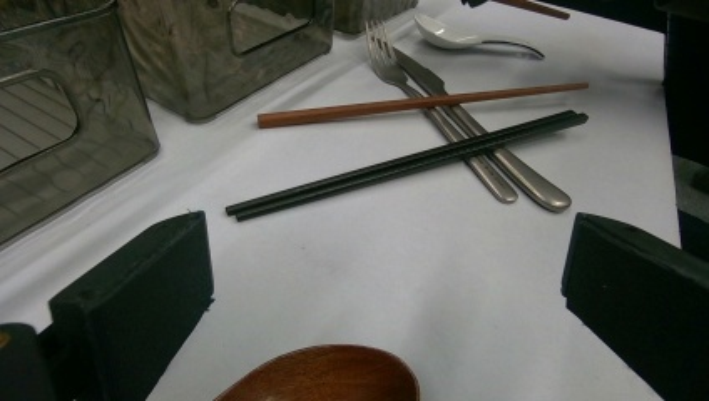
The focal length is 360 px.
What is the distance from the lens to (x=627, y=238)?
0.069 m

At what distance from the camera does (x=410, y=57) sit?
1.003 ft

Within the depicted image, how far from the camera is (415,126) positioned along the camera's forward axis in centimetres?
24.4

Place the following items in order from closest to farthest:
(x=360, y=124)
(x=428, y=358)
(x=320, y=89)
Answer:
(x=428, y=358)
(x=360, y=124)
(x=320, y=89)

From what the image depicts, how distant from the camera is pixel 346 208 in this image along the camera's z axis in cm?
18.7

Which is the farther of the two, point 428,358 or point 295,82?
point 295,82

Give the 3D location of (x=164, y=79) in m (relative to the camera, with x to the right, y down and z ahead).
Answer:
(-0.108, -0.069, 0.207)

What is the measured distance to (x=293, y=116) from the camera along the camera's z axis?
226mm

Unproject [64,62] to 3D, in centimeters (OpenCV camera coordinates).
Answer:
(-11.3, -5.4, 14.0)

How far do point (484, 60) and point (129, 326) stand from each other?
1.122 ft

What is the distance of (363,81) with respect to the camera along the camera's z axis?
278 millimetres

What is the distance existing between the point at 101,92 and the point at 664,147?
351mm

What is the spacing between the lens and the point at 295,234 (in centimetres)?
17.2

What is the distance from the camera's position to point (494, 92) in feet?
0.865

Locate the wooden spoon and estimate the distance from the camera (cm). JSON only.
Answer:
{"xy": [325, 378], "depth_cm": 11.9}

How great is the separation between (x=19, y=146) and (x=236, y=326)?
0.510 feet

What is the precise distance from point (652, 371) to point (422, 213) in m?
0.130

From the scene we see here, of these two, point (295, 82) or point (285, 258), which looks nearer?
point (285, 258)
